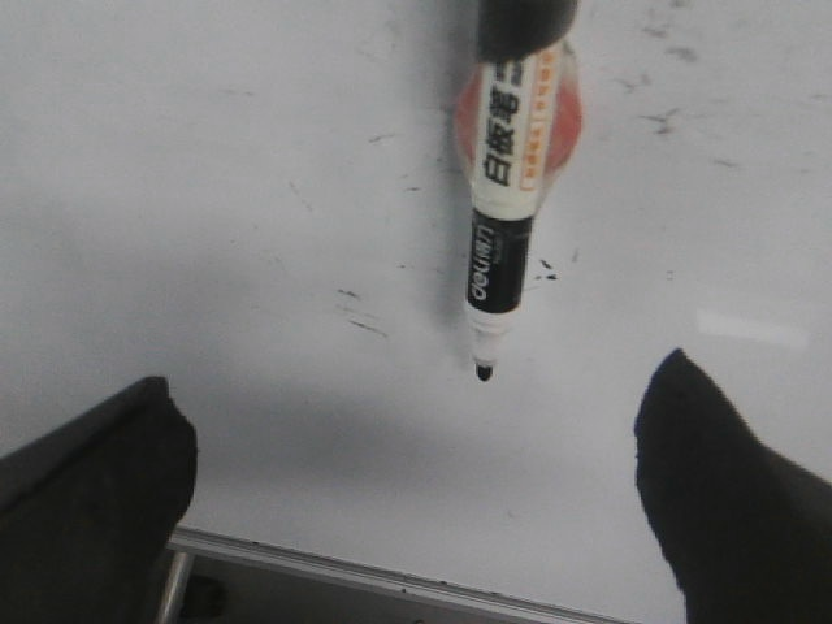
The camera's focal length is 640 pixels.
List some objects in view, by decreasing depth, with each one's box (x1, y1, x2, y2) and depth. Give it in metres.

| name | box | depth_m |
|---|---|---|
| red round object | [454, 51, 582, 187] | 0.153 |
| white whiteboard marker | [456, 0, 581, 381] | 0.145 |

